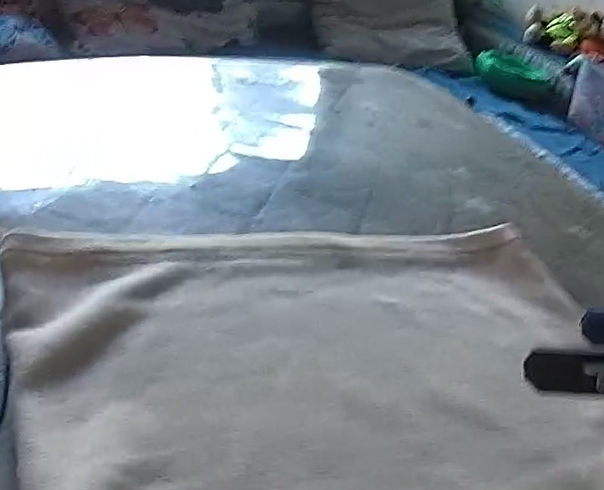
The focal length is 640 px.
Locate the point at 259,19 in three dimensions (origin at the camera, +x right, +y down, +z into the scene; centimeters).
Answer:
(-12.0, -74.4, 198.1)

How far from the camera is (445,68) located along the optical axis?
2079 mm

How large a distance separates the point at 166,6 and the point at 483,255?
158.9cm

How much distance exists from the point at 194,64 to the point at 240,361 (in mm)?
387

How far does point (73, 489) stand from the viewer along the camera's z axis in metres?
0.167

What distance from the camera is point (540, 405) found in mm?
262

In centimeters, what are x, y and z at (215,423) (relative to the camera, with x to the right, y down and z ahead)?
(-2.9, 6.1, 20.9)

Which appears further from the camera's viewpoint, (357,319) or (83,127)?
(83,127)

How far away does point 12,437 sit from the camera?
18.8 centimetres

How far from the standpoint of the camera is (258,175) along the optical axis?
38.8cm

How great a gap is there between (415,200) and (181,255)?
18.1 centimetres

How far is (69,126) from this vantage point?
1.301 feet

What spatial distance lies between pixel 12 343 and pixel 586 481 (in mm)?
233

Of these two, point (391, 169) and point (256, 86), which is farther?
point (256, 86)

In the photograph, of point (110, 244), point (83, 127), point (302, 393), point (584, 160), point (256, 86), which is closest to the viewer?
point (302, 393)

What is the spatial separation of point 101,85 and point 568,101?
74.04 inches

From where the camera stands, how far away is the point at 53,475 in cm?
17.0

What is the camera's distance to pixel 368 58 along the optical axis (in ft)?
6.589

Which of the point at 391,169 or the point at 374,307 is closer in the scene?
the point at 374,307

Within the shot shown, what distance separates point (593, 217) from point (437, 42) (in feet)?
5.802

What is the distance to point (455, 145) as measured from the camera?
21.01 inches

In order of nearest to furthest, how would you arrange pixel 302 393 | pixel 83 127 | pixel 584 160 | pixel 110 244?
1. pixel 302 393
2. pixel 110 244
3. pixel 83 127
4. pixel 584 160

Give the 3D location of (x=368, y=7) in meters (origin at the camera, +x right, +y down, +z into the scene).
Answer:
(0.239, -0.821, 2.062)
